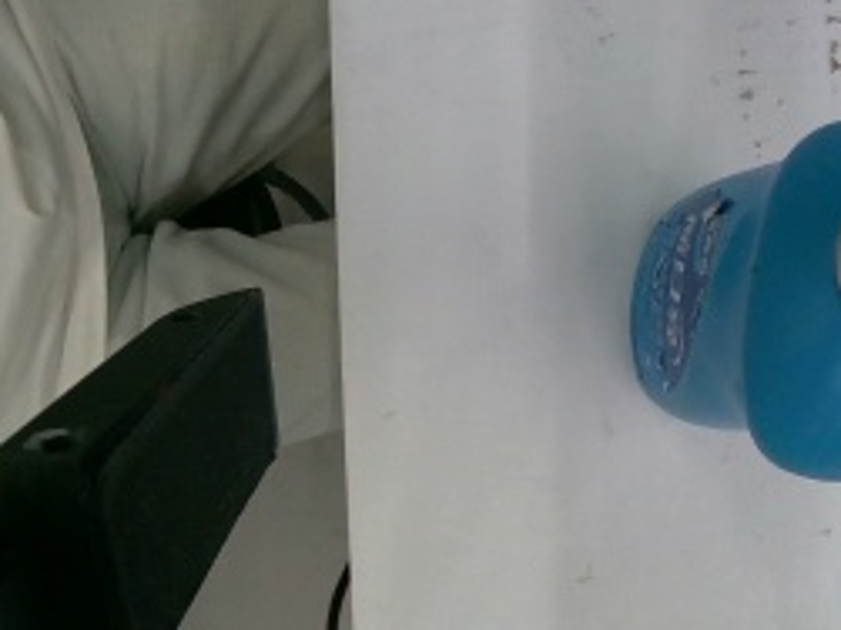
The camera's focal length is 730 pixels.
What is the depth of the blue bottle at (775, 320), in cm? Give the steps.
Actual size ≈ 7.0 cm
Edges: (752, 433), (815, 131)
Size in the image = √((815 - 752)² + (433 - 131)²) = 309 px
Distance = focal length × actual size / size in the image = 730 × 7.0 / 309 = 16.5 cm
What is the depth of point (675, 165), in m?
0.321
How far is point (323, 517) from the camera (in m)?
0.924
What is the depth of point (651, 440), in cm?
31.4
